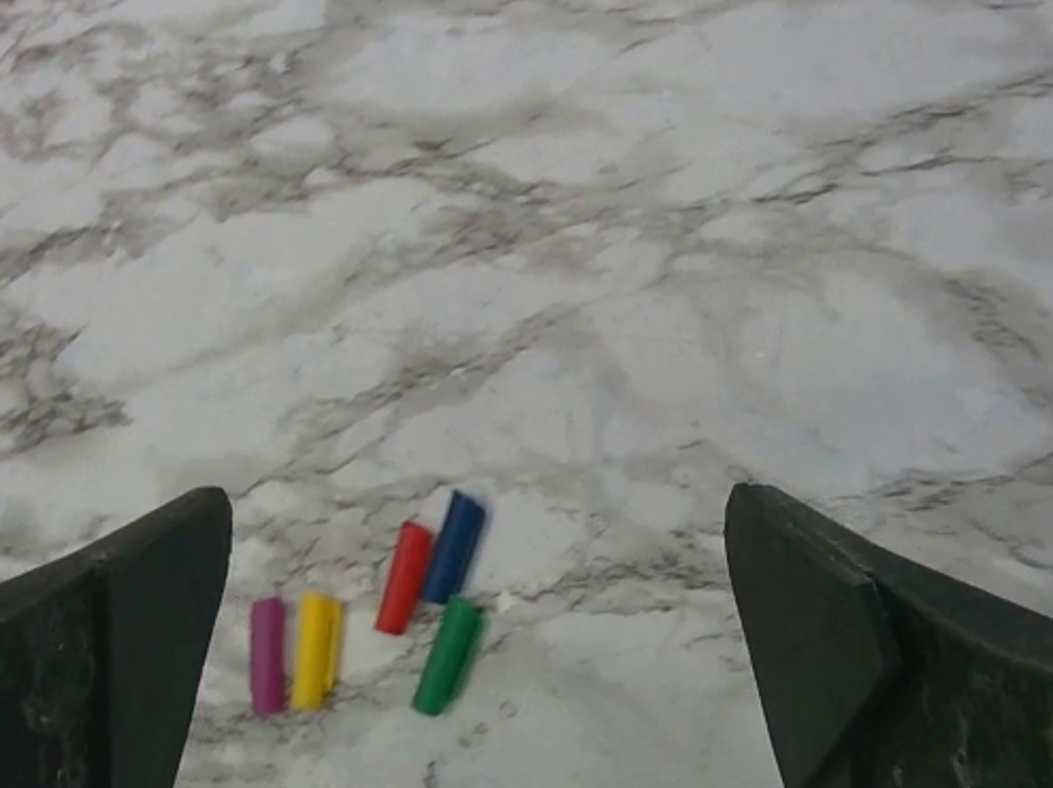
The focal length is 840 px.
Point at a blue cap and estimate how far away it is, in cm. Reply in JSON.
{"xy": [465, 516], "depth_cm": 30.8}
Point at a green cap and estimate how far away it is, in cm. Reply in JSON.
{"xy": [452, 650], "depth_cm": 29.5}
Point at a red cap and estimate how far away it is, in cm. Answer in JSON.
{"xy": [414, 537], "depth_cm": 31.0}
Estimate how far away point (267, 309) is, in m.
0.367
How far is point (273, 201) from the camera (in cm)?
38.3
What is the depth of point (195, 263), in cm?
38.3
